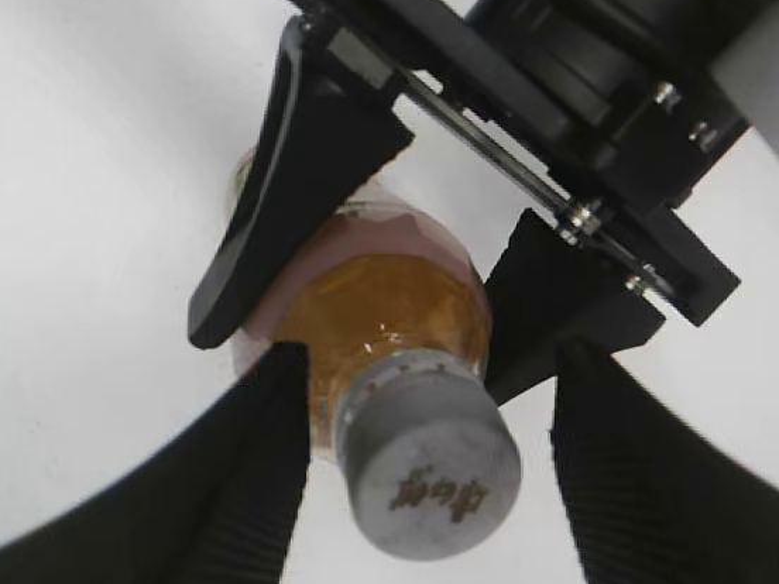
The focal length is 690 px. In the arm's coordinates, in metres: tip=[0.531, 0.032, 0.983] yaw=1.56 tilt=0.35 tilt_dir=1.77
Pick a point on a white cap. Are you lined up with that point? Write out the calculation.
White cap: pixel (429, 478)
Spot straight below the gripper: (436, 394)
Offset right in the image: about -0.005 m
Offset up in the image: about -0.009 m
Image right, in the arm's axes = (cos(yaw), sin(yaw)) = (cos(1.56), sin(1.56)) = (0.011, 1.000)
Image up, in the arm's axes = (-sin(yaw), cos(yaw)) = (-1.000, 0.011)
Move = offset right * image right + offset up * image up = -0.005 * (0.011, 1.000) + (-0.009) * (-1.000, 0.011) = (0.009, -0.005) m
Goal = tip + move = (0.531, 0.032) + (0.009, -0.005) = (0.540, 0.027) m
Length of the move = sqrt(0.009^2 + (-0.005)^2) = 0.010 m
Lined up (within 0.02 m)? 0.010 < 0.02, so yes
